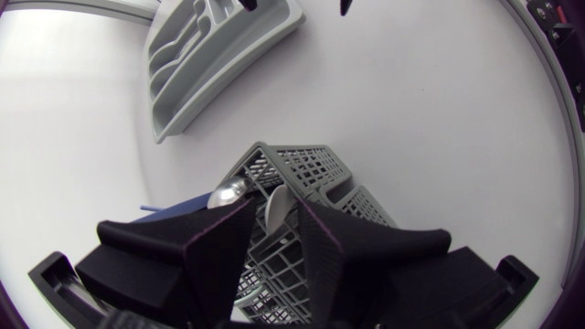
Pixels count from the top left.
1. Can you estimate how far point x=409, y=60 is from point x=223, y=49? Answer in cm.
28.2
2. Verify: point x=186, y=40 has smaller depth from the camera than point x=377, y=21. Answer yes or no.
No
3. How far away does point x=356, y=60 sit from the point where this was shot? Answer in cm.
21.1
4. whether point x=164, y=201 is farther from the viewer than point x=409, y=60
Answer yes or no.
Yes
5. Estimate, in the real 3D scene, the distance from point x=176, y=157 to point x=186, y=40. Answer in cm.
26.5
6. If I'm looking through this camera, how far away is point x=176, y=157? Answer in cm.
42.0
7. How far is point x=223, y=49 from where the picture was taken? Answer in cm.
31.3
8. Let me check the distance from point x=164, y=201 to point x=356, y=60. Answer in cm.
54.5
